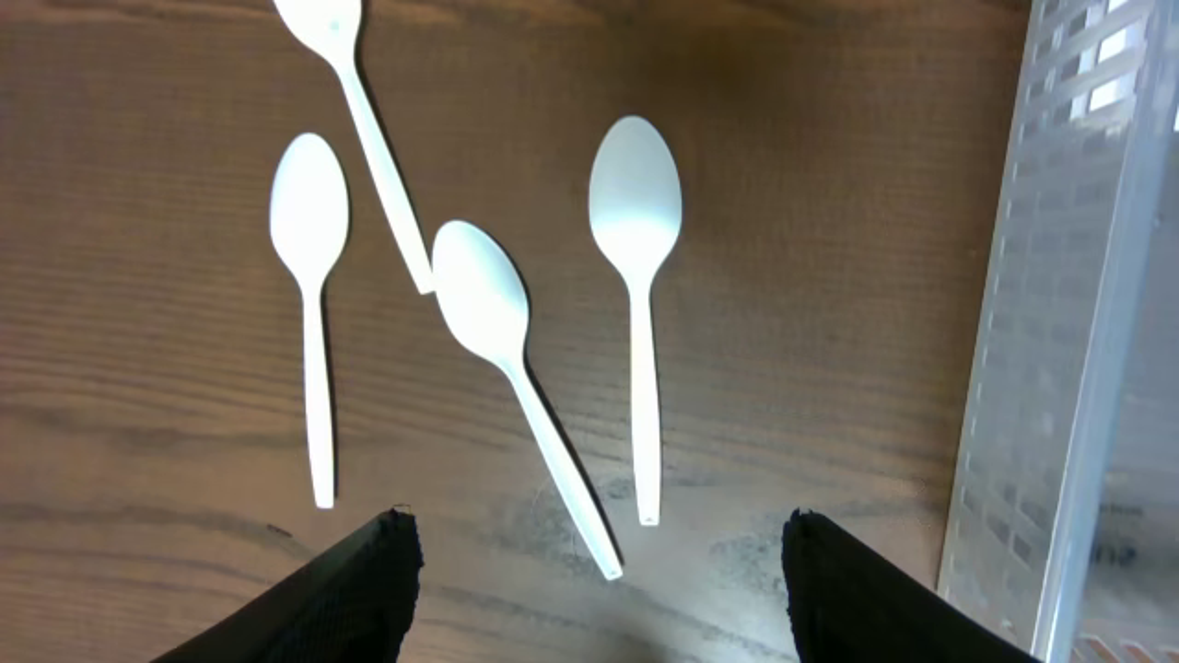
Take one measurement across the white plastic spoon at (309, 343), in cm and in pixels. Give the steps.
Physical size ≈ 14.9 cm
Opposite edges: (309, 135), (309, 465)
Size in pixels = 465 - 135 = 330 px
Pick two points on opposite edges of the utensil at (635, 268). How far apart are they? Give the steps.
Physical size ≈ 14.7 cm
Opposite edges: (635, 116), (635, 470)
Size in pixels = 470 - 116 = 354 px
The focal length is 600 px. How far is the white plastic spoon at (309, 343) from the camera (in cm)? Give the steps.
Depth = focal length * physical size / size in pixels = 600 * 14.9 / 330 = 27.1 cm
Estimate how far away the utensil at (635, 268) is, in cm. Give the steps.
Depth = focal length * physical size / size in pixels = 600 * 14.7 / 354 = 24.9 cm
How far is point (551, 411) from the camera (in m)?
0.259
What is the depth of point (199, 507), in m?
0.290
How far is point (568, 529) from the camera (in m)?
0.264
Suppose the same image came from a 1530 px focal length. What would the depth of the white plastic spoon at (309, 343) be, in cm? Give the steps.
Depth = focal length * physical size / size in pixels = 1530 * 14.9 / 330 = 69.1 cm
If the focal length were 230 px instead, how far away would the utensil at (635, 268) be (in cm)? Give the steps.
Depth = focal length * physical size / size in pixels = 230 * 14.7 / 354 = 9.6 cm
